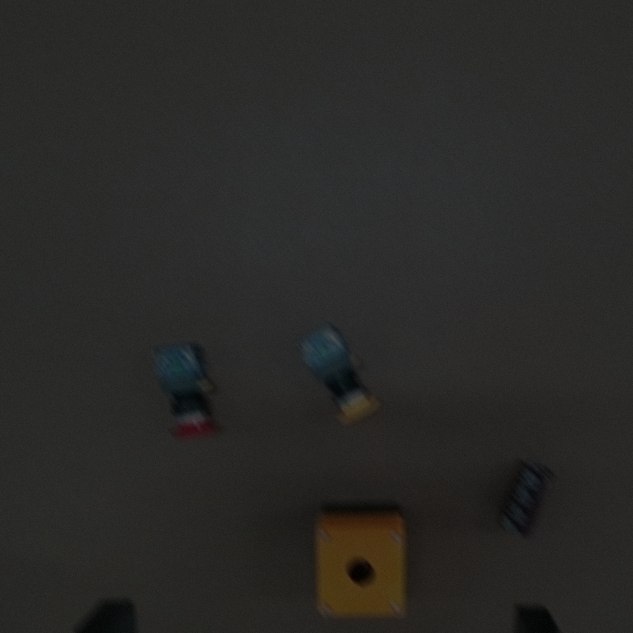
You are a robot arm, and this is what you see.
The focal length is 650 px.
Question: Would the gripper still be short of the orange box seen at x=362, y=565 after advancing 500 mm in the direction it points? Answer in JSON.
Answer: {"answer": false}

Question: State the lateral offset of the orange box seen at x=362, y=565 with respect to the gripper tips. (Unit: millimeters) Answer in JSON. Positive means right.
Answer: {"right_mm": 4}

